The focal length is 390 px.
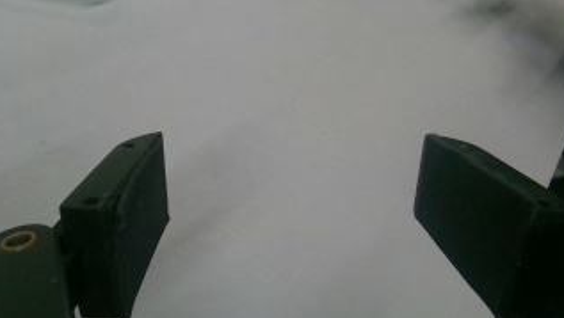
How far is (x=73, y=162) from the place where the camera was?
0.141 meters

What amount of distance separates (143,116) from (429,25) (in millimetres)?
242

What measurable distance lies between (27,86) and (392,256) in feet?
0.577

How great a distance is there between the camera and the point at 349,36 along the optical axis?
255mm

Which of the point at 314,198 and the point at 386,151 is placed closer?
the point at 314,198

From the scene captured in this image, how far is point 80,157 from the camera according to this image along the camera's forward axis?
0.143m

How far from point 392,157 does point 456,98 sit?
9.0 cm

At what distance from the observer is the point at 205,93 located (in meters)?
0.183

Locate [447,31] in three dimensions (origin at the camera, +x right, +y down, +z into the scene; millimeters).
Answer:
(131, -102, 315)

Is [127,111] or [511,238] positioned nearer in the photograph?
[511,238]

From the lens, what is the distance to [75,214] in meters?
0.065

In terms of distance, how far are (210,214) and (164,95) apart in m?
0.059

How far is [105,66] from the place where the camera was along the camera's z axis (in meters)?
0.166

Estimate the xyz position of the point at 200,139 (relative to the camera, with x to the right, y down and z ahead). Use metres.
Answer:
(-0.037, -0.009, 0.170)

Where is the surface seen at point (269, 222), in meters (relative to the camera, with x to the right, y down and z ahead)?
(-0.006, 0.027, 0.166)

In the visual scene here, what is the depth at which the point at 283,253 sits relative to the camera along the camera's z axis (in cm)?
16.3

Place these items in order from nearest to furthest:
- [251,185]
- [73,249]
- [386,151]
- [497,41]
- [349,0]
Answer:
[73,249] < [251,185] < [386,151] < [349,0] < [497,41]

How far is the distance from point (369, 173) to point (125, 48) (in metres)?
0.136

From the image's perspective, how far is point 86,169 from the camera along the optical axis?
14.2 centimetres

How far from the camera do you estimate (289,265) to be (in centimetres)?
16.1

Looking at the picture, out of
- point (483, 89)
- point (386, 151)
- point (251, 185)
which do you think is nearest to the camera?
point (251, 185)

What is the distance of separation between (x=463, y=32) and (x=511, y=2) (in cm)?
11.6

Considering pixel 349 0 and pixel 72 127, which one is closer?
pixel 72 127
